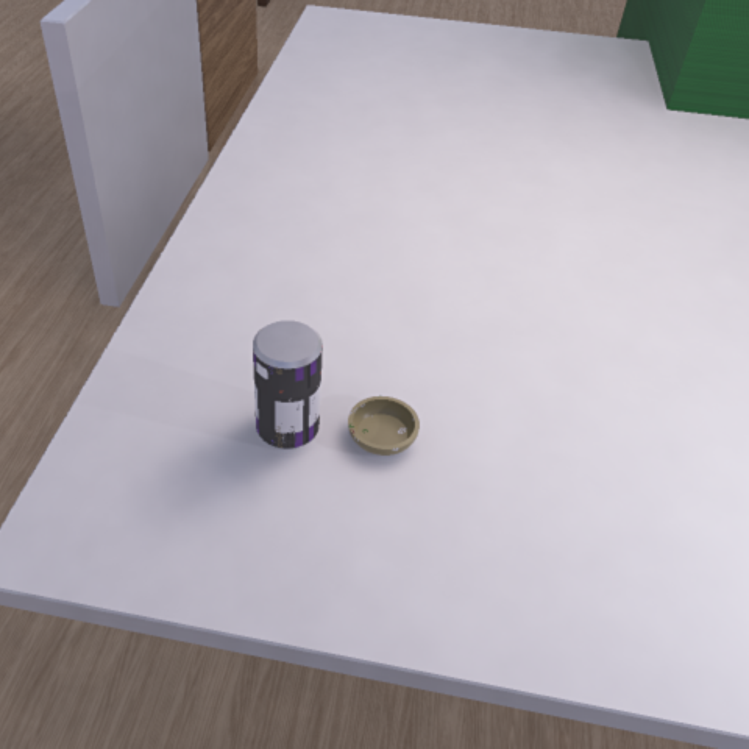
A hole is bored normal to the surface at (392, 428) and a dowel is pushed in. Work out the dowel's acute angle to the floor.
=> approximately 90°
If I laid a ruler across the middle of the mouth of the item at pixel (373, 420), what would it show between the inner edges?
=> approximately 6.4 centimetres
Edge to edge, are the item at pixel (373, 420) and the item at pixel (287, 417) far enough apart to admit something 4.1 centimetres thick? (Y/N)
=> N
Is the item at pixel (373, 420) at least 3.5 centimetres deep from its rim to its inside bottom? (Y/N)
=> N
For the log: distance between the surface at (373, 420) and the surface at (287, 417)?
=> approximately 11.1 centimetres
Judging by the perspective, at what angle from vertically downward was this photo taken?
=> approximately 46°
